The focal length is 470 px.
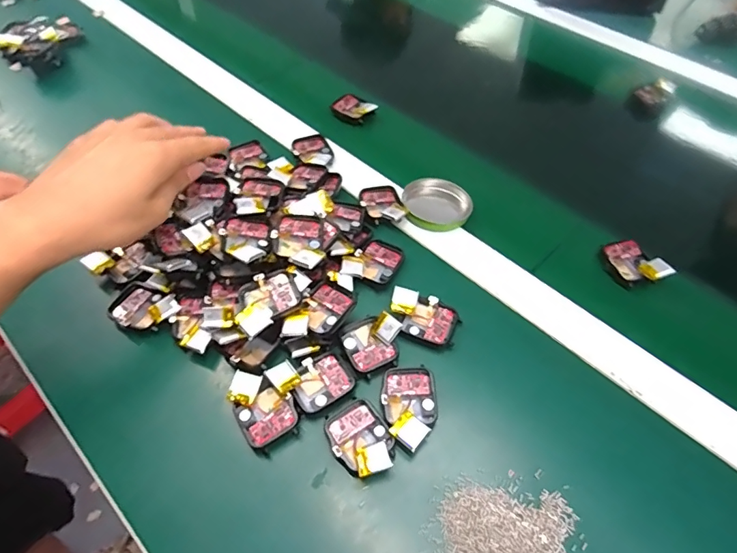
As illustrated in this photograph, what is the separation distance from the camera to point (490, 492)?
0.302 metres

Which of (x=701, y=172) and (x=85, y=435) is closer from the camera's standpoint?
(x=85, y=435)

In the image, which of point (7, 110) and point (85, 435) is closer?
point (85, 435)

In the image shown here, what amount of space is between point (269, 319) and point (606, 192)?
3.856 ft

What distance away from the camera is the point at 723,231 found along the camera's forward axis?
1.009 m

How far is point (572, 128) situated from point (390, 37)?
1.935 feet

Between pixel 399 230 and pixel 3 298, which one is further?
pixel 399 230

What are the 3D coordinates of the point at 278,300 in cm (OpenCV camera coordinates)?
(-6.6, 1.7, 35.3)

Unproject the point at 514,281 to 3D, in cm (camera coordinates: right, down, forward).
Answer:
(12.5, 0.4, 39.6)

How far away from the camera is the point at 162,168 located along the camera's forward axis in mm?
332

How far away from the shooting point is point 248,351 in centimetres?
36.3

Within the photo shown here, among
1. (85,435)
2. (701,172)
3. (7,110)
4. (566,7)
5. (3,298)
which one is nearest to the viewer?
(3,298)

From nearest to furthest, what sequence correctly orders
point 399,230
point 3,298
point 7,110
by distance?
point 3,298
point 399,230
point 7,110

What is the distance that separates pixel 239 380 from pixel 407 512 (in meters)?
0.144

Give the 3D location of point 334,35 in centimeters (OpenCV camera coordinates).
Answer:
(-9.6, -68.9, 135.7)

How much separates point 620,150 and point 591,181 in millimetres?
109

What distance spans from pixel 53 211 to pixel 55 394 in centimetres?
14.6

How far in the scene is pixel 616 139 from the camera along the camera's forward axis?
1.189 meters

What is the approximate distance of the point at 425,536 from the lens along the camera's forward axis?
11.40 inches

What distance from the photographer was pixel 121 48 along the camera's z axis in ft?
2.032

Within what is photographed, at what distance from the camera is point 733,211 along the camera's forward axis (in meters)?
0.989

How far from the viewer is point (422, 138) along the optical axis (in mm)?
558

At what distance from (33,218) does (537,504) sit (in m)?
0.360
